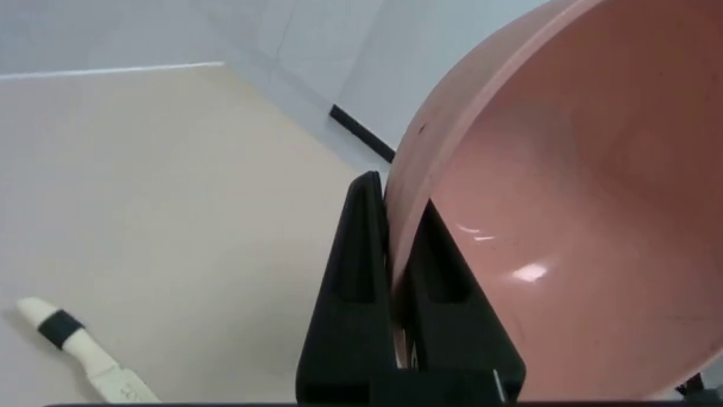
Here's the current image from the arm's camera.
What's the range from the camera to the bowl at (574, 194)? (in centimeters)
around 16 centimeters

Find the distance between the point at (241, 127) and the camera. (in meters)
around 0.68 meters

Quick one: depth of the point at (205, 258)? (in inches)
around 18 inches

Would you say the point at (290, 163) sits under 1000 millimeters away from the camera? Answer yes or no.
yes

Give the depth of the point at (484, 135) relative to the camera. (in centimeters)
around 14 centimeters

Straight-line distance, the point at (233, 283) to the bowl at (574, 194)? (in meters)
around 0.38 meters

